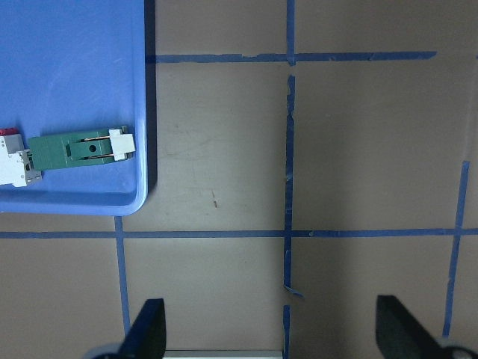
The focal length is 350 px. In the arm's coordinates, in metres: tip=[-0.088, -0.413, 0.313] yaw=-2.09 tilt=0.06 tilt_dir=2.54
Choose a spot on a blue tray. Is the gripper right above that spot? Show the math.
Blue tray: at (72, 54)
Going straight down, the gripper lands at: (252, 183)
Offset right in the picture ~ -0.229 m
Offset up in the picture ~ 0.173 m
Picture right, in the arm's axes = (cos(yaw), sin(yaw)) = (cos(-2.09), sin(-2.09)) = (-0.496, -0.868)
Picture up, in the arm's axes = (-sin(yaw), cos(yaw)) = (0.868, -0.496)
Move = offset right * picture right + offset up * picture up = -0.229 * (-0.496, -0.868) + 0.173 * (0.868, -0.496) = (0.264, 0.113) m
New position = tip + move = (-0.088, -0.413) + (0.264, 0.113) = (0.176, -0.300) m
Distance to move = sqrt(0.264**2 + 0.113**2) = 0.287 m
Lined up (within 0.02 m)? 0.287 >= 0.02, so no
